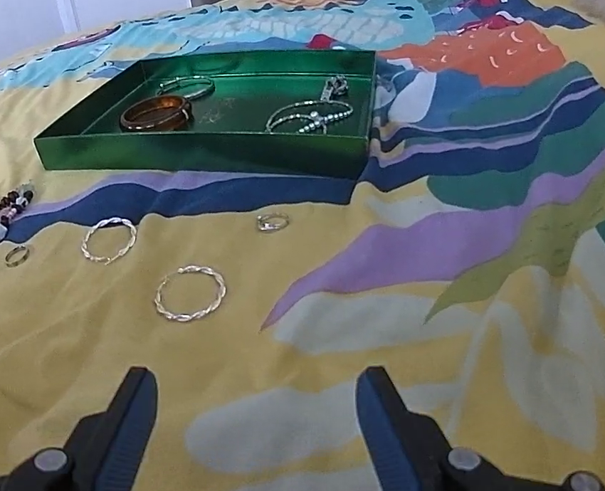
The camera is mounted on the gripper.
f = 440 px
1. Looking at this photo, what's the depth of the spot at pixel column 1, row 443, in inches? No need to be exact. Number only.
6
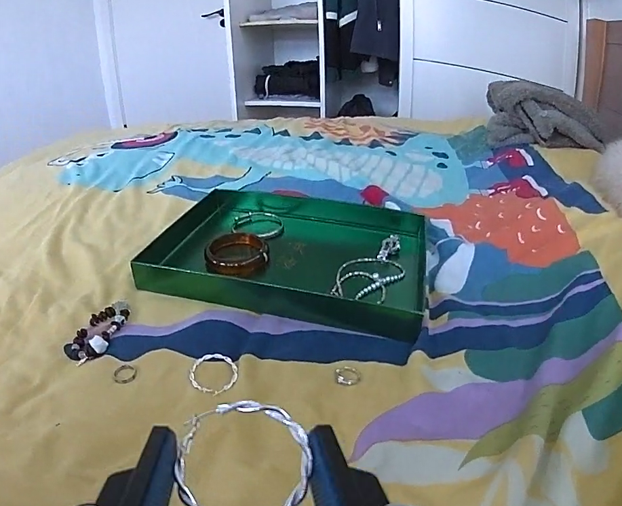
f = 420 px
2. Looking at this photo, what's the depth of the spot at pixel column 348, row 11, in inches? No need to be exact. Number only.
61
